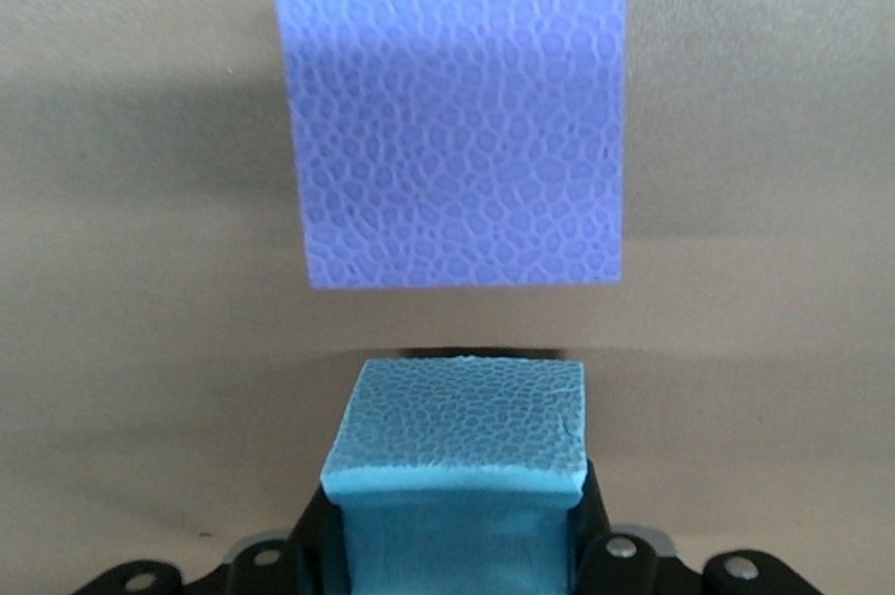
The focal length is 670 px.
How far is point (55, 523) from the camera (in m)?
0.21
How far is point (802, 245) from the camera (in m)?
0.18
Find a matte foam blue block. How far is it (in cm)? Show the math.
Location: (456, 71)
Opposite edges: (291, 118), (621, 111)
Apparent size = sqrt((621 - 291)**2 + (118 - 111)**2) = 330 px
Actual size ~ 8.5 cm
Depth = focal length * actual size / apparent size = 670 * 8.5 / 330 = 17.3 cm
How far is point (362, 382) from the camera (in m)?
0.17
